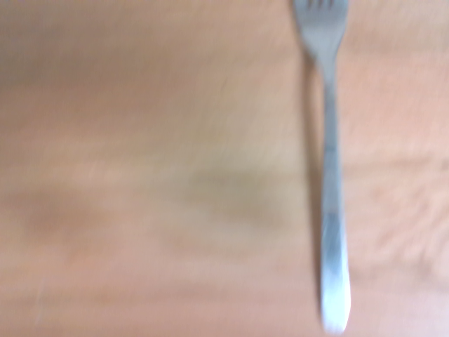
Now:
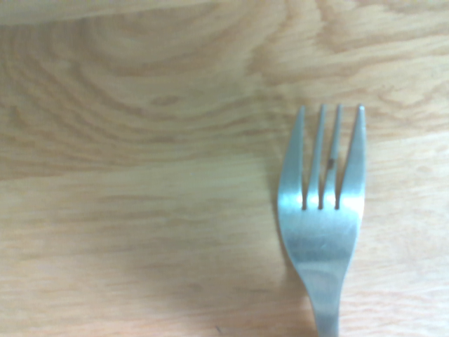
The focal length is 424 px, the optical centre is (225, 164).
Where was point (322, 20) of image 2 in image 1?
out of view
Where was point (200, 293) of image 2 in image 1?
[211, 66]
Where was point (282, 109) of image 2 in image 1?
out of view
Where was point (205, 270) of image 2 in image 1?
[215, 51]
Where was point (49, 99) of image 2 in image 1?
out of view
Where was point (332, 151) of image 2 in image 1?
out of view
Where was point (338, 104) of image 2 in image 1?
out of view
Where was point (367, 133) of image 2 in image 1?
out of view
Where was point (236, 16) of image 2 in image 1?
out of view
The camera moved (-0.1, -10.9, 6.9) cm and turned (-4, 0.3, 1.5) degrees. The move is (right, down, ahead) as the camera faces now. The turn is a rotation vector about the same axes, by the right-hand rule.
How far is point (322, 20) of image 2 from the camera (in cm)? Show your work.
Same point in image 1: out of view, so can't triangulate
Depth by eye ≈ 14.1 cm
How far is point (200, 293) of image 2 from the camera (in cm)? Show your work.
Same point in image 1: (211, 66)
Lens distortion: small
Corrected for the turn = (211, 66) rotated by (4, -0.3, -1.5) degrees = (205, 35)
Parallax in y = 35 − 293 = -258 px
Pixels from centre = 35 − 164 = -129 px
Depth = (focal length × move down − pixels from centre × move ahead) ÷ parallax = (424 × (-10.9) − (-129) × 6.9) ÷ (-258) = (-4621.6 − (-890.1)) ÷ (-258) = -3731.5 ÷ (-258) = 14.5 cm
